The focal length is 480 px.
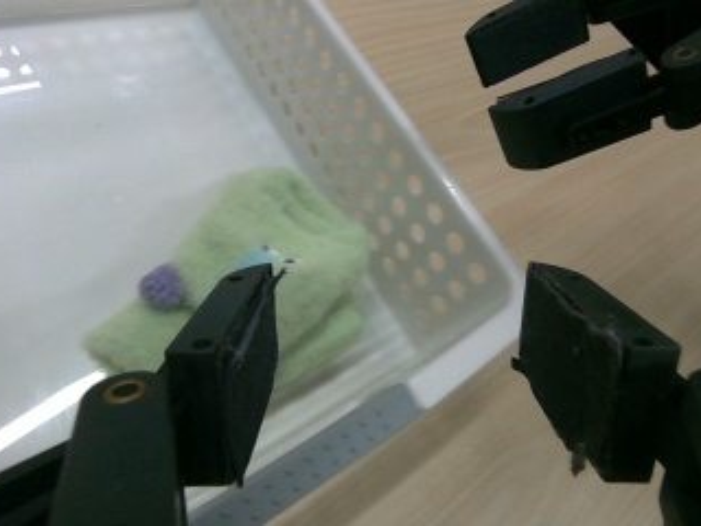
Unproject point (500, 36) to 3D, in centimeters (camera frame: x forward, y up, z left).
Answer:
(16.5, 8.0, -5.3)

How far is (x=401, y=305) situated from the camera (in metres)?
0.235

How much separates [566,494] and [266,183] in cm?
20.6

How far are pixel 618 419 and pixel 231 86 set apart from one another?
0.276 meters

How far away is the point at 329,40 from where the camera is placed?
0.214 m

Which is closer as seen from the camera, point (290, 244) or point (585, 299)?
point (585, 299)

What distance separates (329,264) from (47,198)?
0.451 feet

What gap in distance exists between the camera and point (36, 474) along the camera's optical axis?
2.53 inches

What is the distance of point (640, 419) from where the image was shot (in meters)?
0.068

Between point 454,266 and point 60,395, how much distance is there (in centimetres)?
16.5

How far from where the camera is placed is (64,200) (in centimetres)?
22.2

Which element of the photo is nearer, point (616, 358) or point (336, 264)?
point (616, 358)

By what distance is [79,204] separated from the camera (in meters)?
0.224

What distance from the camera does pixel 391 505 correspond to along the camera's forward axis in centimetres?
20.3

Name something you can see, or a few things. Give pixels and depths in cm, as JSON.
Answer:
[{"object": "toy", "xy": [305, 257], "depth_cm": 19.3}]

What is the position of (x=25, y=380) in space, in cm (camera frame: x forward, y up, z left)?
(18.5, -4.5, 12.6)

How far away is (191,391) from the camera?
0.229 ft

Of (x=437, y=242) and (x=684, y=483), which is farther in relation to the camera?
(x=437, y=242)
